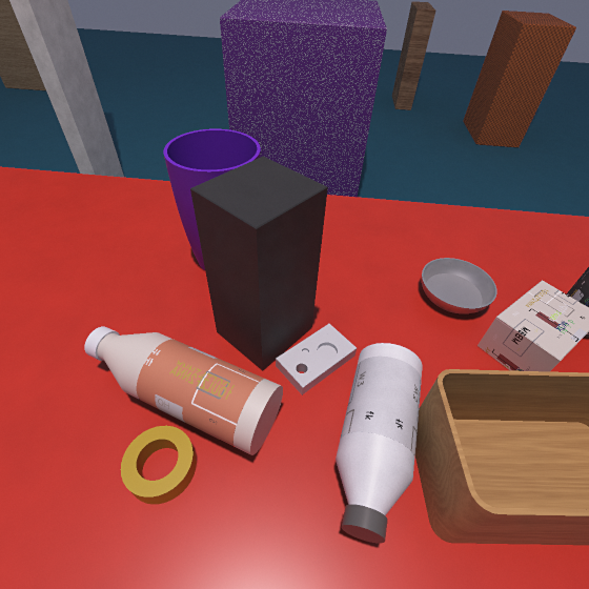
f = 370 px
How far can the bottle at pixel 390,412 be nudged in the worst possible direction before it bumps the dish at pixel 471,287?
10.8cm.
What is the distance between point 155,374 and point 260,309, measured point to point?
10.2cm.
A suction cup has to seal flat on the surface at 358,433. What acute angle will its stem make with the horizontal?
52°.
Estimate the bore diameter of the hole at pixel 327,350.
2.1cm.
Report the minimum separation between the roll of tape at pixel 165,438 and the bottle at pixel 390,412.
11.3cm.
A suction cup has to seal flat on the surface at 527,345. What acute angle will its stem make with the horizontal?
1°.
